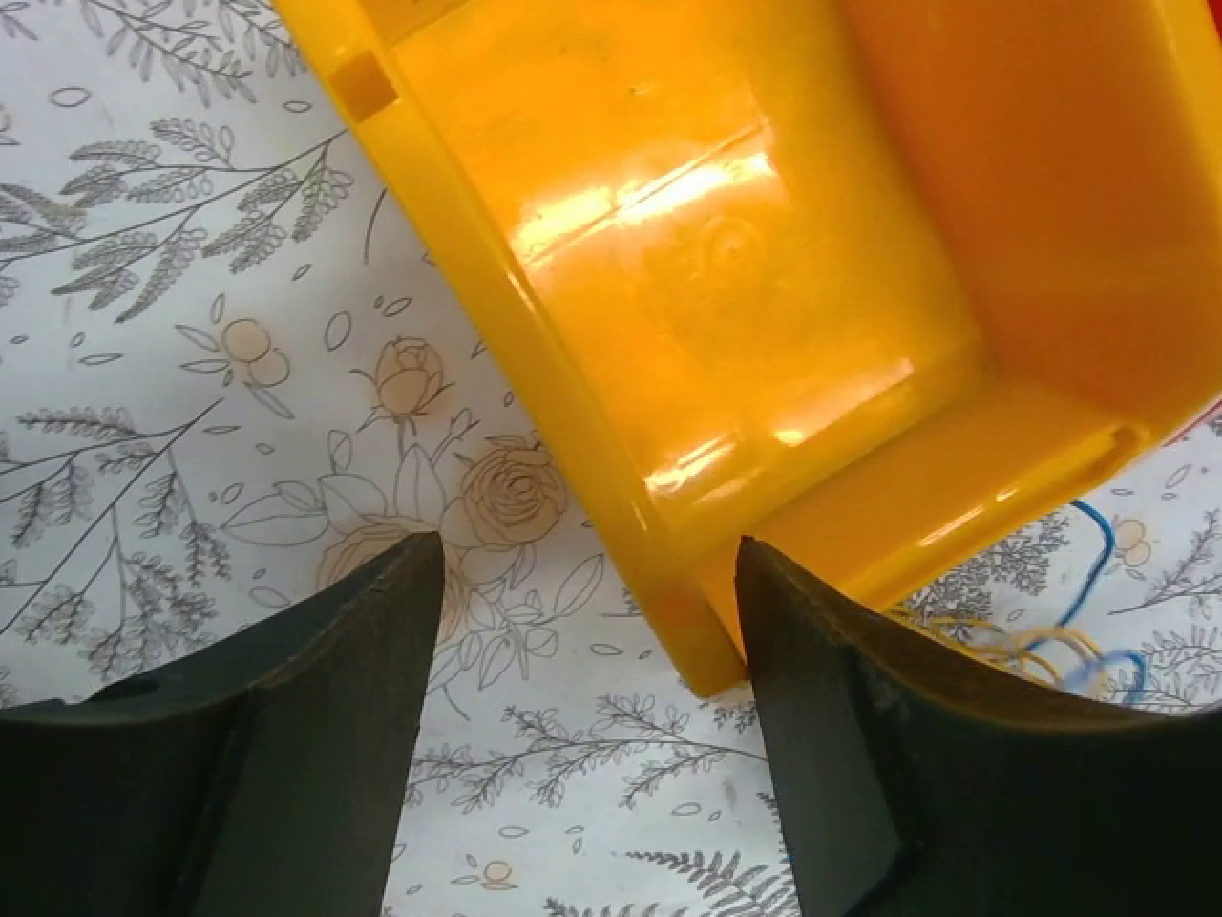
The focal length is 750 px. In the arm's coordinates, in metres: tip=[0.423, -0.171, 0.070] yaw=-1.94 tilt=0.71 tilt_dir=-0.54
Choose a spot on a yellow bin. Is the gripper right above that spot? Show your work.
Yellow bin: pixel (842, 281)
Where the gripper would land: (564, 501)
Error right in the picture ≈ 0.071 m
Error up in the picture ≈ 0.057 m
Picture right, in the arm's axes = (cos(yaw), sin(yaw)) = (cos(-1.94), sin(-1.94)) = (-0.361, -0.933)
Picture up, in the arm's axes = (-sin(yaw), cos(yaw)) = (0.933, -0.361)
Move = error right * picture right + error up * picture up = 0.071 * (-0.361, -0.933) + 0.057 * (0.933, -0.361) = (0.028, -0.087) m
New position = tip + move = (0.423, -0.171) + (0.028, -0.087) = (0.451, -0.258) m
Length of the move = sqrt(0.028^2 + (-0.087)^2) = 0.091 m
Lined up (within 0.02 m)? 0.091 >= 0.02, so no
